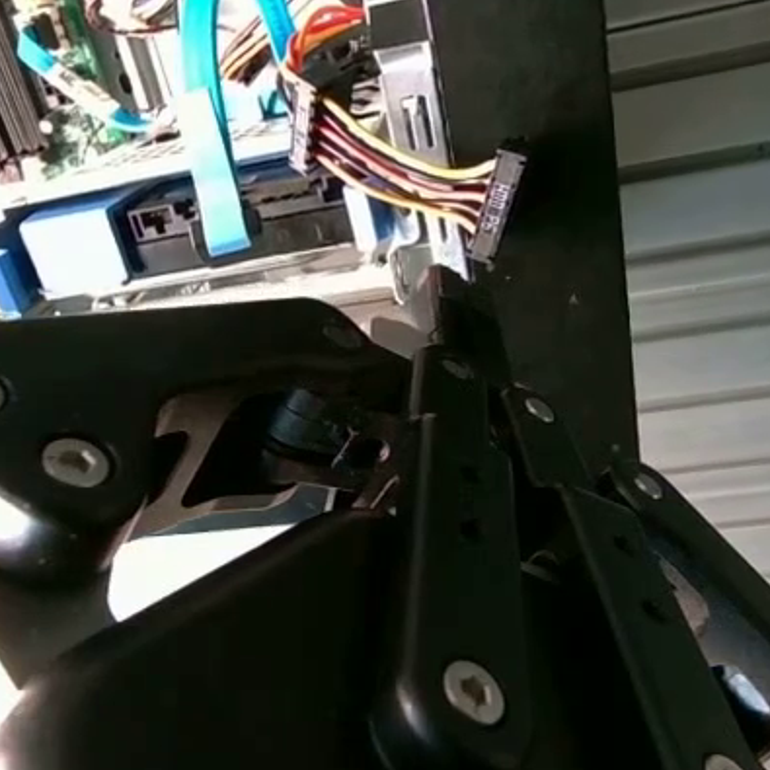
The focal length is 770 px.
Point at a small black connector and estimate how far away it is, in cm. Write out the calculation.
Location: (509, 162)
Edge pixels: (482, 259), (515, 147)
Size in pixels = sqrt((515 - 482)^2 + (259 - 147)^2) = 117 px
True size ≈ 2.4 cm
Distance from the camera = focal length * true size / size in pixels = 770 * 2.4 / 117 = 15.8 cm
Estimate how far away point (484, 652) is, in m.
0.071
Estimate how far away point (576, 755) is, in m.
0.073
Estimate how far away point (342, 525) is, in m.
0.087
